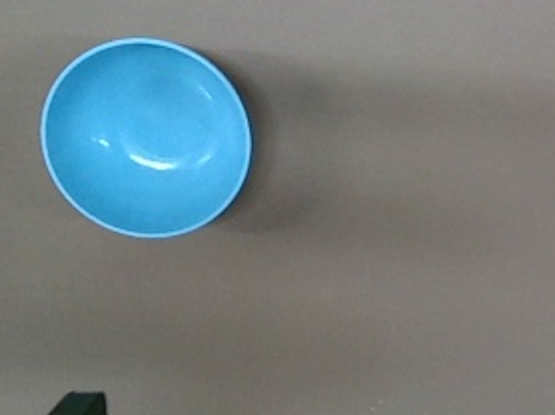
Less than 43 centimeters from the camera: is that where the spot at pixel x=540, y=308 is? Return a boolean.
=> False
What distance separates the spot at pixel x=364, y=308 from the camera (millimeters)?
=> About 604 millimeters
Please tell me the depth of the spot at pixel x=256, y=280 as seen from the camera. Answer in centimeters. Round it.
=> About 60 centimeters
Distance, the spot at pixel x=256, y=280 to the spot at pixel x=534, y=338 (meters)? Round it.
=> About 0.22 meters
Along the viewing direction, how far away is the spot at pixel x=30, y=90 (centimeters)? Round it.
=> About 57 centimeters
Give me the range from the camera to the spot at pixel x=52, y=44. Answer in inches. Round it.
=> About 22 inches
